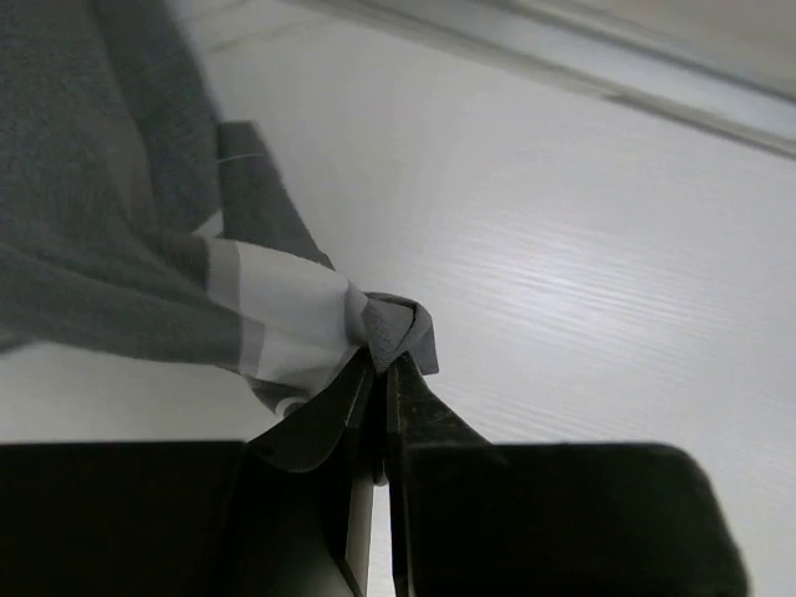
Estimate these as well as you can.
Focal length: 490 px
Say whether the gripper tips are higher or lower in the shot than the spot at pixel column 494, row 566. Higher
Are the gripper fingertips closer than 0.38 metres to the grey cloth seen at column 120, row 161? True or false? True
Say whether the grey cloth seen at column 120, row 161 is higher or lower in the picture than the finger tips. Higher
